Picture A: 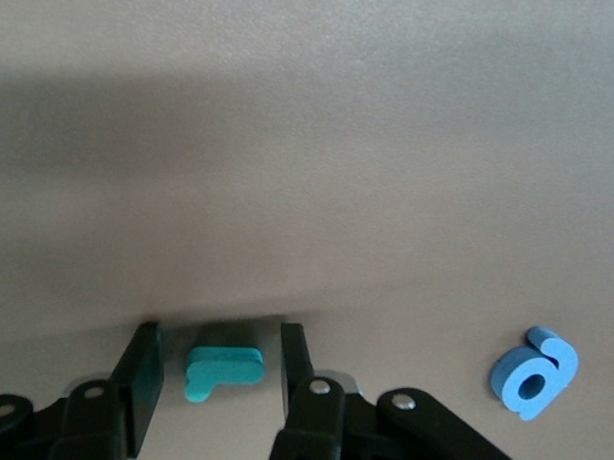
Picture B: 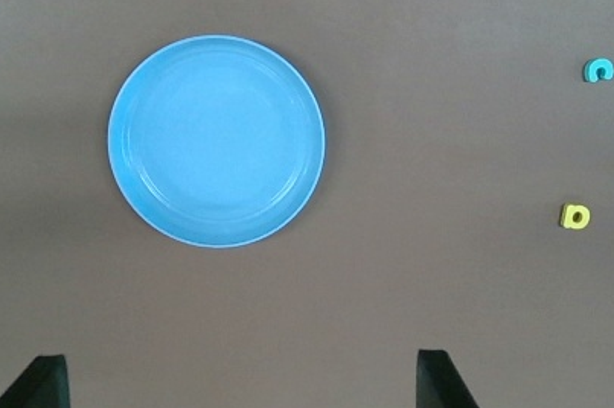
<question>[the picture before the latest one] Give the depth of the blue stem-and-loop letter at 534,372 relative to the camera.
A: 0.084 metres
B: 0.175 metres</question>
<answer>B: 0.175 metres</answer>
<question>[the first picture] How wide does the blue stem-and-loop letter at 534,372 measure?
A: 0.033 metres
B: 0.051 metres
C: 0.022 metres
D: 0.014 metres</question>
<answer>A: 0.033 metres</answer>
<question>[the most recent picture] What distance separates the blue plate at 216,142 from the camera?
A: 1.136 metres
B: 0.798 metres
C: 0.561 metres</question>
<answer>C: 0.561 metres</answer>
